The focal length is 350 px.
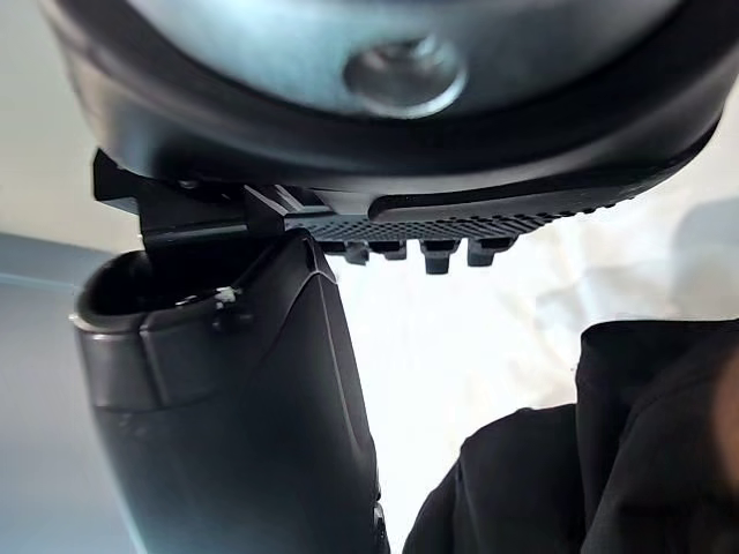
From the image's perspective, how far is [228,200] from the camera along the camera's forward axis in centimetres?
6.5

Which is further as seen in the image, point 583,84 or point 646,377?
point 646,377

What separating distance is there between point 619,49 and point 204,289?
2.93 inches

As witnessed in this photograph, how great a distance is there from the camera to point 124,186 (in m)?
0.067

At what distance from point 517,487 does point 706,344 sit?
0.278 feet

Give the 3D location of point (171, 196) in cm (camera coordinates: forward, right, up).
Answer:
(6.6, -3.8, 1.6)

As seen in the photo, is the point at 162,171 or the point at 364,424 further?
the point at 364,424

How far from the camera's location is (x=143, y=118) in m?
0.052

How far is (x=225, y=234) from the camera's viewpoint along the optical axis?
0.212 ft

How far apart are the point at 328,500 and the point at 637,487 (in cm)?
8.7

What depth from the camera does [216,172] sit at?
61mm

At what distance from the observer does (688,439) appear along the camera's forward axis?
0.299 feet

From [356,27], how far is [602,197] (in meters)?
0.057

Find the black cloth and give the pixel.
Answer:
(576, 462)

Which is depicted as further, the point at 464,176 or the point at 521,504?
the point at 521,504

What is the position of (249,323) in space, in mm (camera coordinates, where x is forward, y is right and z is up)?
(53, -19, -6)

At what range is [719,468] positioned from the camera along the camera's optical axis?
3.27 inches

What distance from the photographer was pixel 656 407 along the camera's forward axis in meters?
0.099
